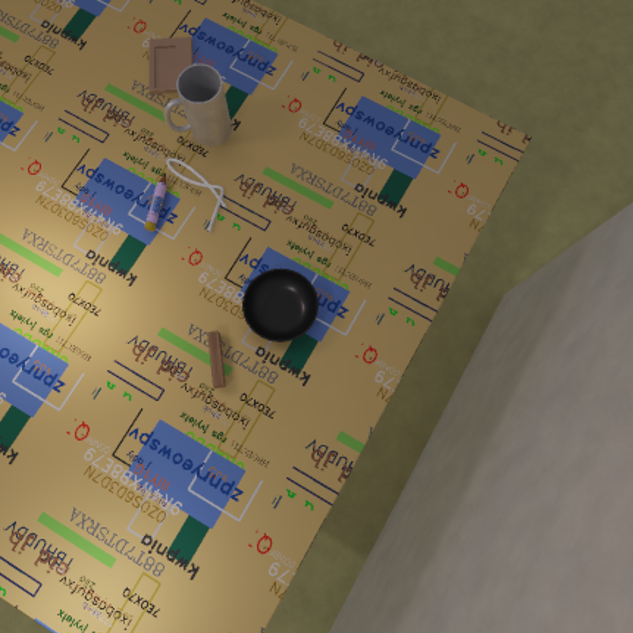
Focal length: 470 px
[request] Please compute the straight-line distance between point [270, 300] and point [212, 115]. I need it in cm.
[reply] around 32.3 centimeters
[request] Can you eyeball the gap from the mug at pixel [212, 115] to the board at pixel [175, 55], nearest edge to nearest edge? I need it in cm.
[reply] around 4.9 centimeters
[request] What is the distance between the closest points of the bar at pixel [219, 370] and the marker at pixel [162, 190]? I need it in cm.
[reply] around 21.4 centimeters
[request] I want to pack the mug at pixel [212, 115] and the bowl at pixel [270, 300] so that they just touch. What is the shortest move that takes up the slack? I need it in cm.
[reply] around 27.2 centimeters
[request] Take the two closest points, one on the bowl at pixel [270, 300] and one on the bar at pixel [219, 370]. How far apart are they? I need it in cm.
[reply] around 5.0 centimeters
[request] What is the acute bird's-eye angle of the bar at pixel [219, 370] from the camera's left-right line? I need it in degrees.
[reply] around 82°
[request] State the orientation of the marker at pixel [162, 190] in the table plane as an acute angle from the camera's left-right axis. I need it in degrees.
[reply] around 79°
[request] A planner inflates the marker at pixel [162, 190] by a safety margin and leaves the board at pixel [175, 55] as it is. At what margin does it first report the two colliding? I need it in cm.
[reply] around 17.0 centimeters
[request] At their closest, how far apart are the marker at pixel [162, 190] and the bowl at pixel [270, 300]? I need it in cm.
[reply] around 20.5 centimeters
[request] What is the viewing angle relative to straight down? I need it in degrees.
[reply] around 15°
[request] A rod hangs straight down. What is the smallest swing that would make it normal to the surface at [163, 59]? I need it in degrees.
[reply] around 0°
